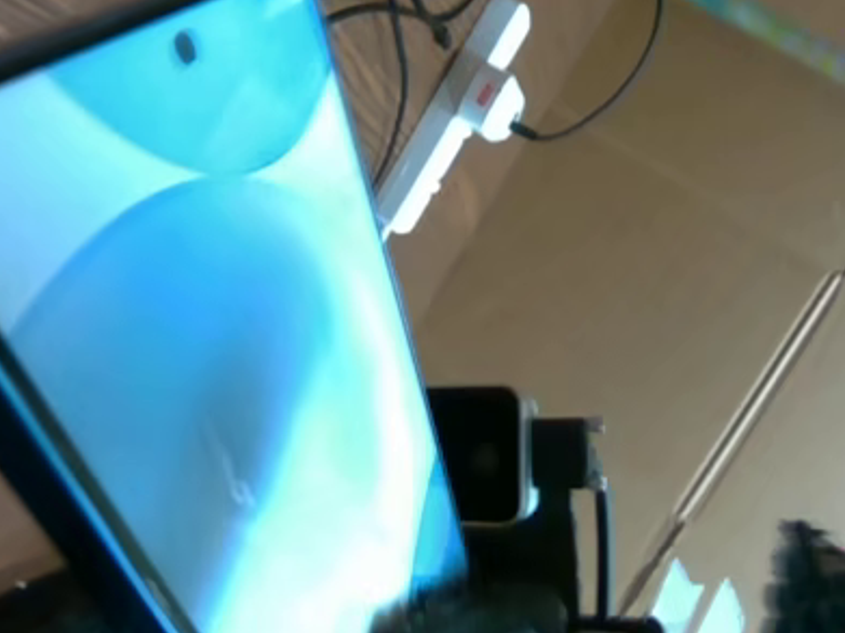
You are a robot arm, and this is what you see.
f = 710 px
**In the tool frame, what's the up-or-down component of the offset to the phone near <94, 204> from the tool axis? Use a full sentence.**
The up/down move of the end effector in its own frame that lines it up with the phone near <94, 204> is 2.1 in up.

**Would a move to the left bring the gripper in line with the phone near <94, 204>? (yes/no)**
yes

